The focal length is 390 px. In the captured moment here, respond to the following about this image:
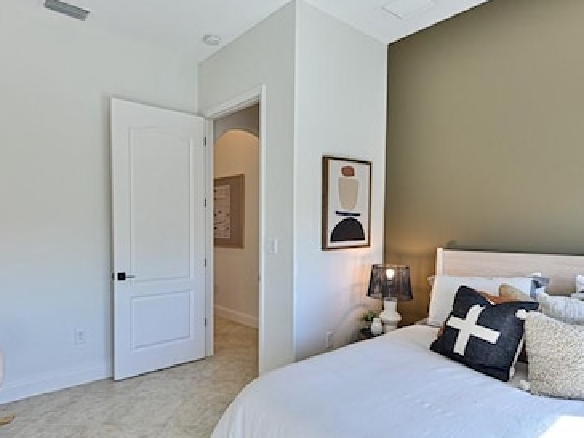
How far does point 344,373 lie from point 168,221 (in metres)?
2.17

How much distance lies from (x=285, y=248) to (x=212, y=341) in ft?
4.86

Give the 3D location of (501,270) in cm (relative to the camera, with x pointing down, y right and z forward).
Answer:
(35, 137, 273)

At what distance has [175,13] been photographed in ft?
9.33

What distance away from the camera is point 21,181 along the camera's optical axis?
2664mm

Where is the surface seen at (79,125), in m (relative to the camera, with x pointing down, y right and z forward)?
(-0.73, -1.67, 2.93)

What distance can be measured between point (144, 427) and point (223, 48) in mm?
2957

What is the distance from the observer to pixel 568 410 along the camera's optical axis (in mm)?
1469

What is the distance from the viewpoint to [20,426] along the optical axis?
89.4 inches

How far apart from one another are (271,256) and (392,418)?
1652mm

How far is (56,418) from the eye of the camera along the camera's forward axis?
2390mm

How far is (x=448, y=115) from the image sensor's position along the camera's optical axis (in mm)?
3134

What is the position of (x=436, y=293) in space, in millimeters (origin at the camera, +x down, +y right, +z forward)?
(493, 928, 2660)

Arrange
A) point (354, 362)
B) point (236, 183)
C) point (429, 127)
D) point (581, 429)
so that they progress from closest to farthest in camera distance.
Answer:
point (581, 429), point (354, 362), point (429, 127), point (236, 183)

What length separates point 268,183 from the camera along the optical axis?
9.54 feet

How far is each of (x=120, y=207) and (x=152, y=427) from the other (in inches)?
64.5

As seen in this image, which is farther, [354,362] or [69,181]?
[69,181]

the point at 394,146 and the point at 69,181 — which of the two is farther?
the point at 394,146

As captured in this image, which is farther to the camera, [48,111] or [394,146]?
[394,146]

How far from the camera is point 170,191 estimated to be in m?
3.33

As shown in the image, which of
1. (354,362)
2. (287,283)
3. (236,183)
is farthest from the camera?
(236,183)

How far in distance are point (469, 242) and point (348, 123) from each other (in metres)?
1.26

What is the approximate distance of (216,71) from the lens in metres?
3.43
